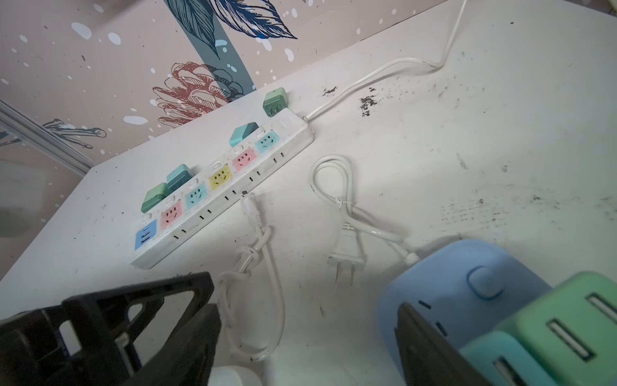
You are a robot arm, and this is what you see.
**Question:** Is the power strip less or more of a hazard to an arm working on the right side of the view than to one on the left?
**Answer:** Less

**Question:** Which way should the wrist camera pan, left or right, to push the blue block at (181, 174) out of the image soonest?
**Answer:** Right

